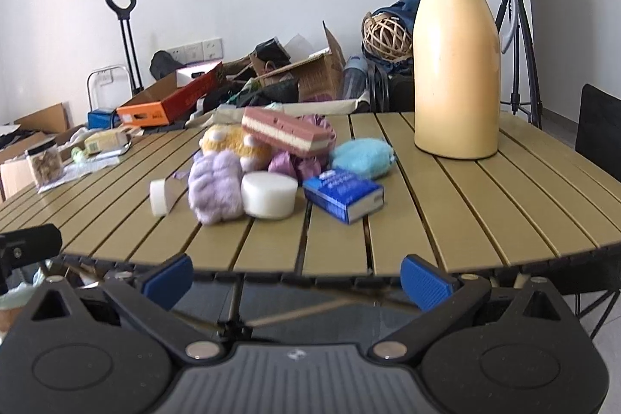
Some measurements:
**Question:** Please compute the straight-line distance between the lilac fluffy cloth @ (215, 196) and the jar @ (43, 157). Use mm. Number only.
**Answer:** 536

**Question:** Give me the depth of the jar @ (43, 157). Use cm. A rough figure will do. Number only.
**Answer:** 54

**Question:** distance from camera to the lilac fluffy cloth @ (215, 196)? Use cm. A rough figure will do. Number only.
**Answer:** 33

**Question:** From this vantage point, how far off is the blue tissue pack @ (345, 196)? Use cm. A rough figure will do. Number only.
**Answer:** 31

